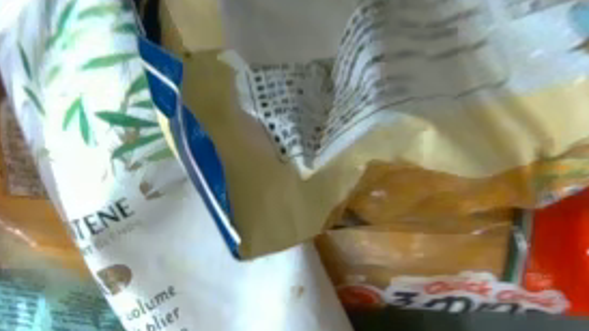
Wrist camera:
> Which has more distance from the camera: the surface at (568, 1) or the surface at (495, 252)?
surface at (495, 252)
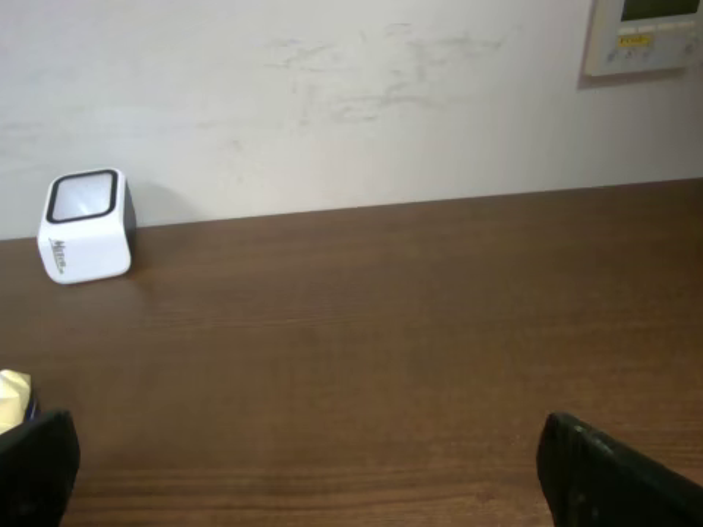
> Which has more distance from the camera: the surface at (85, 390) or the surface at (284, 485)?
surface at (85, 390)
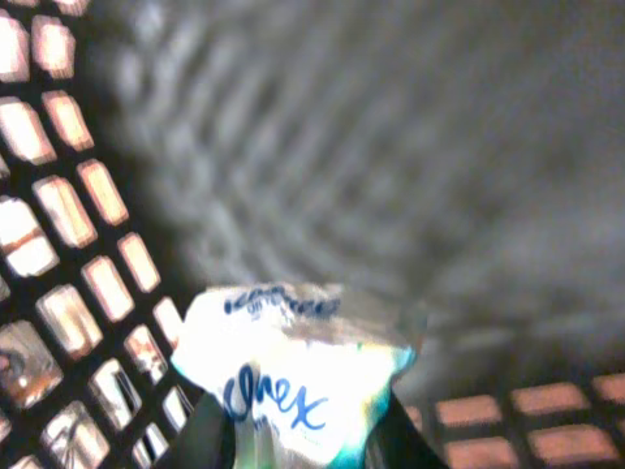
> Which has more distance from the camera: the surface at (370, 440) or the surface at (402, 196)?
surface at (402, 196)
